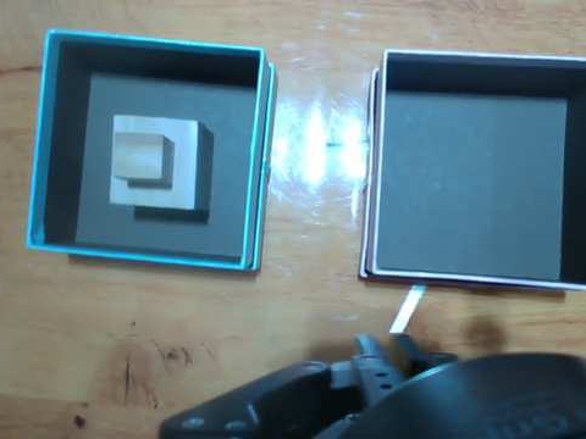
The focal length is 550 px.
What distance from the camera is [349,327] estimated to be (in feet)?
1.408

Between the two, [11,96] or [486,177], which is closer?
[486,177]

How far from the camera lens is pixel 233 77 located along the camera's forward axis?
1.369 ft

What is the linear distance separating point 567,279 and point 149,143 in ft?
1.008

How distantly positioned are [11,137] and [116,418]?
24.1cm

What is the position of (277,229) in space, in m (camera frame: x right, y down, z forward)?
(-0.012, 0.008, 0.435)

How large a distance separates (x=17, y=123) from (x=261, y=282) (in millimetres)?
235

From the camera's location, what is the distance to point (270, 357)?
0.431m

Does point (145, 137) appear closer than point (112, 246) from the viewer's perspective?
Yes

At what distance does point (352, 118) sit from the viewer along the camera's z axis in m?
0.434

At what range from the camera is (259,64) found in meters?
0.382

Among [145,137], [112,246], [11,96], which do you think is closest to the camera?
[145,137]

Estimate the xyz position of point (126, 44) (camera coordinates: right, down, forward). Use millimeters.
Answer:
(-112, -118, 374)

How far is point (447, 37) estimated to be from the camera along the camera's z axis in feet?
1.416

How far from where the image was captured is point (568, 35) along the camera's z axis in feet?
1.403

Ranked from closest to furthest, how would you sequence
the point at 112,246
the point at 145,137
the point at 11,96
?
1. the point at 145,137
2. the point at 112,246
3. the point at 11,96

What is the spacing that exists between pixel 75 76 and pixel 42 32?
0.073 m

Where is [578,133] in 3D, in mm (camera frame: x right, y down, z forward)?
(202, -61, 394)

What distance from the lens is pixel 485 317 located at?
425mm

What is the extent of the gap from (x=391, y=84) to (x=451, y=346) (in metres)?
0.205

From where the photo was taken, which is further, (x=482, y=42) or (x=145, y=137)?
(x=482, y=42)

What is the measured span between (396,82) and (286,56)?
0.091 m

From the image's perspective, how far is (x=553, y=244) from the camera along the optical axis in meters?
0.415
